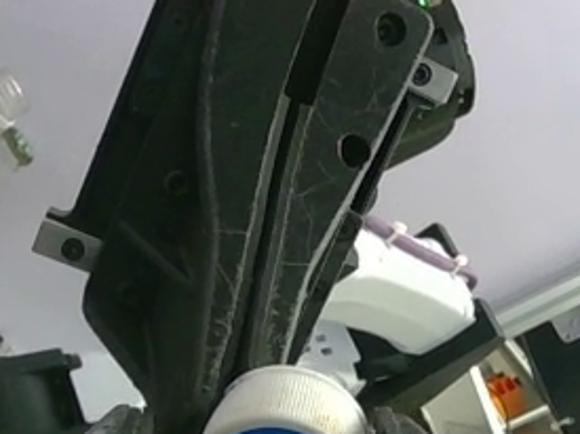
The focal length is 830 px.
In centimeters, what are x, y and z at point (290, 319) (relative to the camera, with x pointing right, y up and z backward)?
(0.0, -2.0, -16.2)

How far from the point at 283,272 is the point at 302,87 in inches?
2.12

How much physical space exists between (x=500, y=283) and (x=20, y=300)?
0.47 m

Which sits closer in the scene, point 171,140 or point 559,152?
point 171,140

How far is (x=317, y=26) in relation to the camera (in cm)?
20.6

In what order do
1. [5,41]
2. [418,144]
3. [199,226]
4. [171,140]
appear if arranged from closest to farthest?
[199,226]
[171,140]
[418,144]
[5,41]

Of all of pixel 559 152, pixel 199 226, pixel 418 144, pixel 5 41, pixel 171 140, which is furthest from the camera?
pixel 559 152

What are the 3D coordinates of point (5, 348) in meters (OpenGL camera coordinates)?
(-0.276, -0.128, -0.787)

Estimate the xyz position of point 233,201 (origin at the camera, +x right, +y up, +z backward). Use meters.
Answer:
(-0.012, 0.003, -0.172)

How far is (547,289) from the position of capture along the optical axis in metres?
0.83

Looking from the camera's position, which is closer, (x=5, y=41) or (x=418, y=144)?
(x=418, y=144)

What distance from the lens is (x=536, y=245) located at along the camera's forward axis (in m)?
0.82

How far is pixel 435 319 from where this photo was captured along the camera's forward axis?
1.646 feet

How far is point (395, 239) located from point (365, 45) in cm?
26.9

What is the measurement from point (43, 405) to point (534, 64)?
52.7cm

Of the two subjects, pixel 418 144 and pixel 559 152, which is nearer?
pixel 418 144

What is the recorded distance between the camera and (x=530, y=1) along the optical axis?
29.18 inches

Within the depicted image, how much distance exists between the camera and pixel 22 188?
73.8 centimetres

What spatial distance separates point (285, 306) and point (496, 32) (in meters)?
0.64

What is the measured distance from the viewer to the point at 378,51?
0.20m

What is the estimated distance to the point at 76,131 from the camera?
723mm

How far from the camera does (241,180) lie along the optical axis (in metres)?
0.18

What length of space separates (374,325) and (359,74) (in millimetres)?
298
